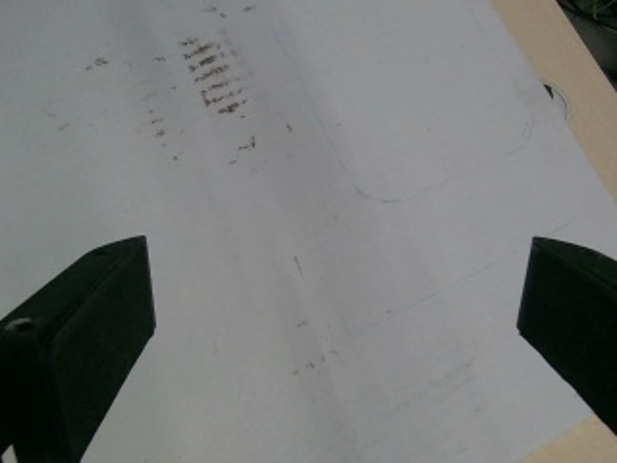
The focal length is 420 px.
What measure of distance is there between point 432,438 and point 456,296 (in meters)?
0.097

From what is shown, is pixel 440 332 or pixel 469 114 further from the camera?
pixel 469 114

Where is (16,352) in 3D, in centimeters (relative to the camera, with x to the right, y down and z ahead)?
(-4.1, 1.7, 5.8)

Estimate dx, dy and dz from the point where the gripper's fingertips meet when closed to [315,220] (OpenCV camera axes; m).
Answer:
(-0.001, -0.014, 0.191)

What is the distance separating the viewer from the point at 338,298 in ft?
0.958

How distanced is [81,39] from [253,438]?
31.2 centimetres

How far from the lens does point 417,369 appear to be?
0.288 meters

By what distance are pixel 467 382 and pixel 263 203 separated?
0.189 m

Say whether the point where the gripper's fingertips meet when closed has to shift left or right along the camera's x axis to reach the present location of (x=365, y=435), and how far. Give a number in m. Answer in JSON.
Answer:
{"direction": "right", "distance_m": 0.031}

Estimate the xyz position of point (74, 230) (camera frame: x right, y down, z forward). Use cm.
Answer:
(-15.7, -0.1, 27.5)

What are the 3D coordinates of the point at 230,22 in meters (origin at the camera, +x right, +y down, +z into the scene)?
(-0.063, -0.169, 0.335)

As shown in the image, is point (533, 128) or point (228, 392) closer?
point (228, 392)

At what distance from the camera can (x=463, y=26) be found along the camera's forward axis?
1.219ft

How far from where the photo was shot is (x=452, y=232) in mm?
318

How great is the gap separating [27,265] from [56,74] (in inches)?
5.60

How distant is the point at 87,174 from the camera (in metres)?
0.286

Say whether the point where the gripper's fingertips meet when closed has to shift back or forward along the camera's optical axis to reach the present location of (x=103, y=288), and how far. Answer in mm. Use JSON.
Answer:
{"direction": "back", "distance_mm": 40}

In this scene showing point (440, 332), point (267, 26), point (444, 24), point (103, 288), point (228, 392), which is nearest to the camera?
point (103, 288)

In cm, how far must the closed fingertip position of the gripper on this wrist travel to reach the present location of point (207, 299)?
18.5

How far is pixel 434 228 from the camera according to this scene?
317 millimetres

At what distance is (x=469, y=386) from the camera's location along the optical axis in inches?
11.44

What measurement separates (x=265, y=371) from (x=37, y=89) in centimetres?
25.7

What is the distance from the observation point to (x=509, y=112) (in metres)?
0.355

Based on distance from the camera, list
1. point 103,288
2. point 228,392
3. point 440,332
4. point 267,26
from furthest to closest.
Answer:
point 267,26, point 440,332, point 228,392, point 103,288

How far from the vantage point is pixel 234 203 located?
11.71 inches

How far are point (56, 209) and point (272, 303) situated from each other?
0.159 metres
